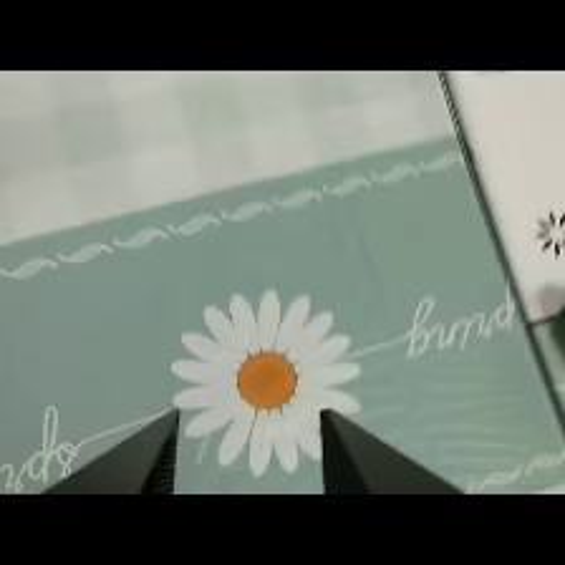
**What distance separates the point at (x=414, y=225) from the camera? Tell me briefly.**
Relative to the camera, the point at (x=414, y=225) sits at a depth of 0.411 m.

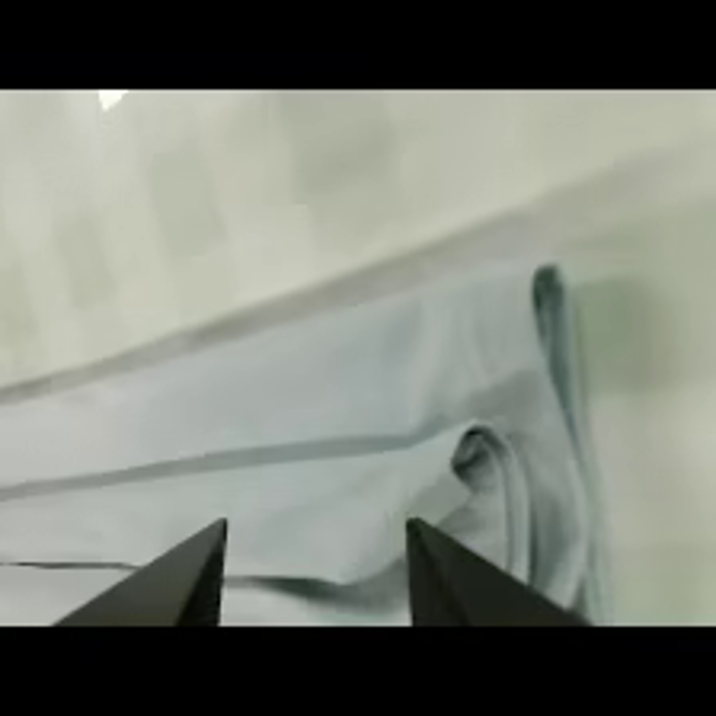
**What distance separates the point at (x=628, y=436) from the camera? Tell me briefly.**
Relative to the camera, the point at (x=628, y=436) sits at a depth of 0.190 m.

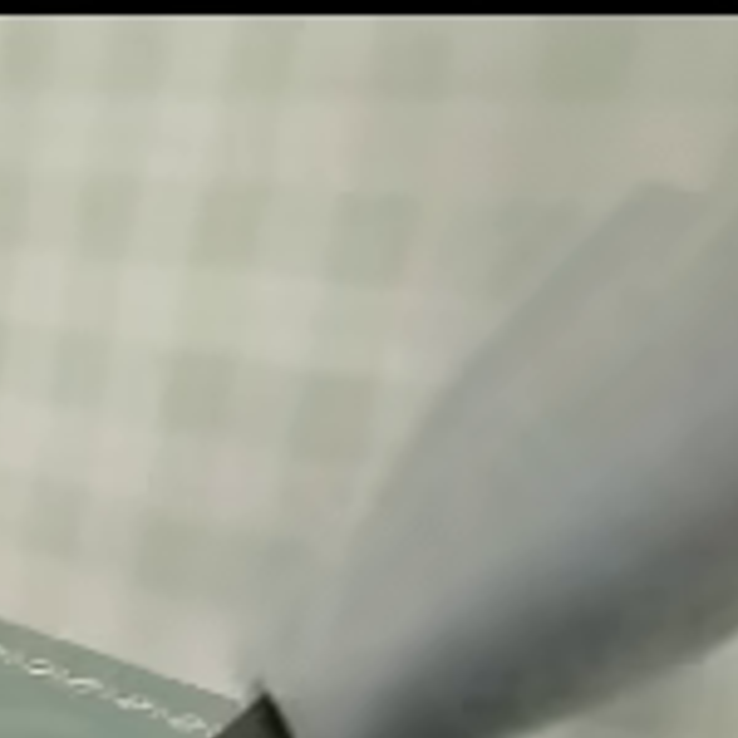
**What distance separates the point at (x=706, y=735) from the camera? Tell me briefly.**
Relative to the camera, the point at (x=706, y=735) sits at a depth of 0.421 m.

